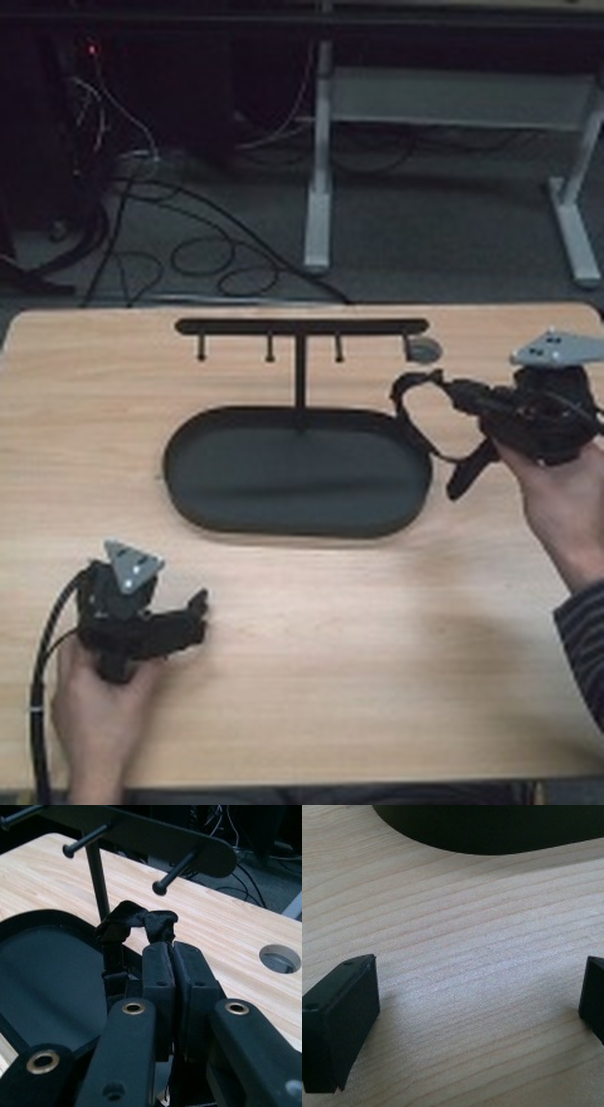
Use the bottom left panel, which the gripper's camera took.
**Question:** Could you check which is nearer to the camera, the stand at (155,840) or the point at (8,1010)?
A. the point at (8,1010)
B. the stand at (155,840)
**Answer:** B.

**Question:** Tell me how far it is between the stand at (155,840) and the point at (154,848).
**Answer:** 0.5 cm

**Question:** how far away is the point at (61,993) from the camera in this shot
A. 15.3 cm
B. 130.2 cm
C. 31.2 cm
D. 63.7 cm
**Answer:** C.

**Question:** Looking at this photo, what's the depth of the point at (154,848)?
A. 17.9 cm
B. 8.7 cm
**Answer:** A.

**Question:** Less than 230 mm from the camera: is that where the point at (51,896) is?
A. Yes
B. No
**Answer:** B.

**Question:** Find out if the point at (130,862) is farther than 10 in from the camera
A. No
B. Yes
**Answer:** B.

